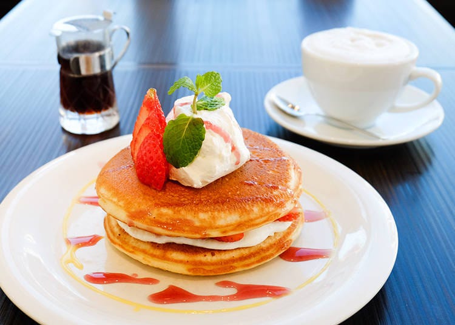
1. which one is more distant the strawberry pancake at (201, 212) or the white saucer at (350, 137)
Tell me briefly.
I think the white saucer.
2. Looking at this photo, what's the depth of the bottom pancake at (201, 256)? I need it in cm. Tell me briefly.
Roughly 49.7cm.
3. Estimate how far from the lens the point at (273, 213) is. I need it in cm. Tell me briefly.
Around 49.4cm.
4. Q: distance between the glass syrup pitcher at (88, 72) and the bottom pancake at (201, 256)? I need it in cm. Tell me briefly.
Just about 23.6cm.
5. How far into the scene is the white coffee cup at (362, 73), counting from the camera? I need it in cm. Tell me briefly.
Maybe 63.9cm.
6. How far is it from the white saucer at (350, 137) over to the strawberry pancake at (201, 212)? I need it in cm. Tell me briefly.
Estimated: 20.6cm.
